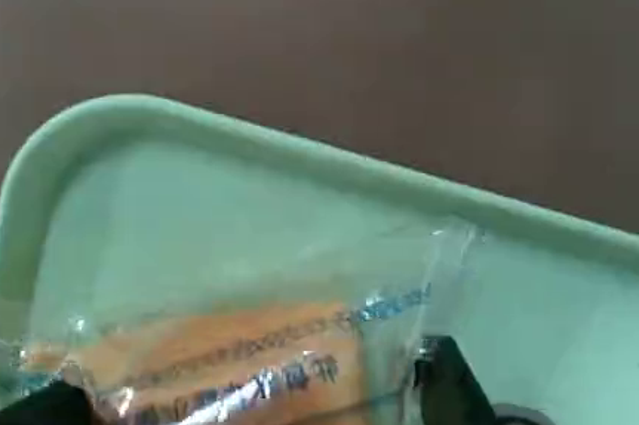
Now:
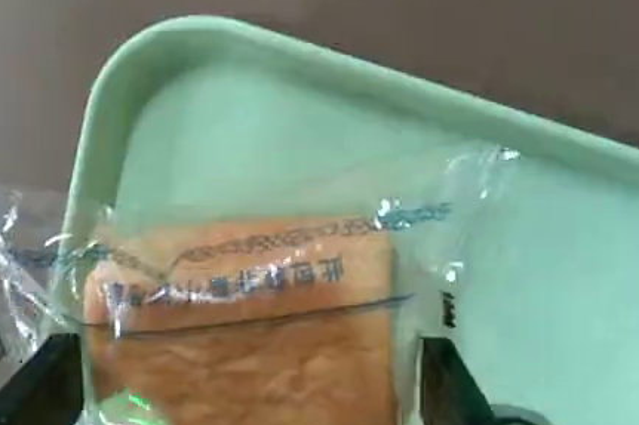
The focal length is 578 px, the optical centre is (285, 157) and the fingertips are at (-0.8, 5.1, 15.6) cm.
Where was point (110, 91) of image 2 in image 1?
[28, 175]
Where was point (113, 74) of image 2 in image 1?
[32, 157]
